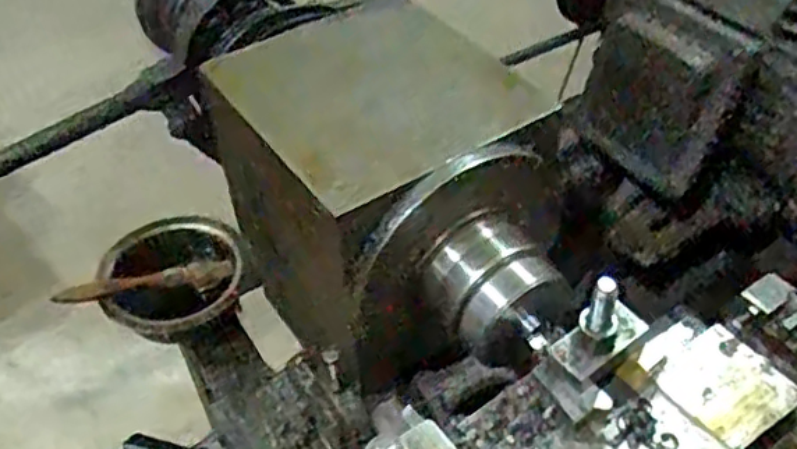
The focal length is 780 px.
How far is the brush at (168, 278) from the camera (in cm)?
70.6
